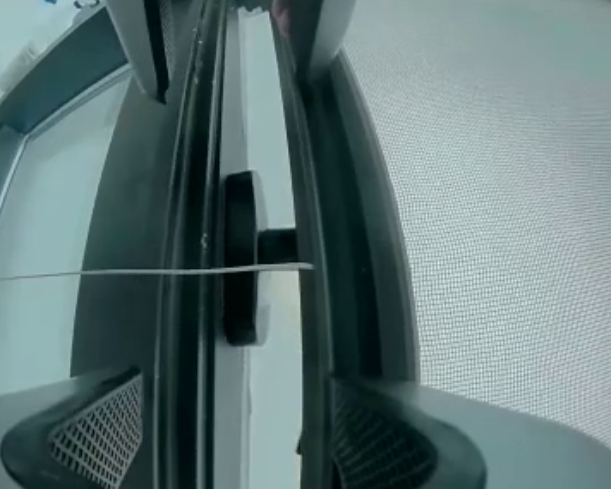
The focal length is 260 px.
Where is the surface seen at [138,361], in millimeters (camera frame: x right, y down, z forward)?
(-89, 66, 115)

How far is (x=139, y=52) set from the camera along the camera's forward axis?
0.096m

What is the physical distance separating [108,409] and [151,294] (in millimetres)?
80

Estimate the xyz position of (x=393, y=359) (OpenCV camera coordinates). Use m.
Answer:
(0.031, 0.038, 0.085)

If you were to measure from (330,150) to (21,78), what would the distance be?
2.340ft

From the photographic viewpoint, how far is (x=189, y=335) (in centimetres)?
12.1

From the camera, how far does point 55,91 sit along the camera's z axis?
0.350m

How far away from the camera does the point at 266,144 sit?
0.767 ft

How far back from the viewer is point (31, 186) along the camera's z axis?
1.159 feet

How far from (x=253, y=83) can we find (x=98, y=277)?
25.5cm

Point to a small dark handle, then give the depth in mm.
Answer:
(237,254), 153 mm

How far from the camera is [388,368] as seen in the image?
85 mm

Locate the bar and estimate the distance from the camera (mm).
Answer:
(191, 319), 123 mm

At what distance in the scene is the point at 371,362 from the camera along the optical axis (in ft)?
0.289

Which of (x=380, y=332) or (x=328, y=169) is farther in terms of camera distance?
(x=328, y=169)

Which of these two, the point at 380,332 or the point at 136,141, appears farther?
the point at 136,141

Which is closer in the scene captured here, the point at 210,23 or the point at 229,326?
the point at 229,326

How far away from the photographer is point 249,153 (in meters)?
0.231

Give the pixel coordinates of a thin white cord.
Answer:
(122, 271)

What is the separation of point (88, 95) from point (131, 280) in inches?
22.81
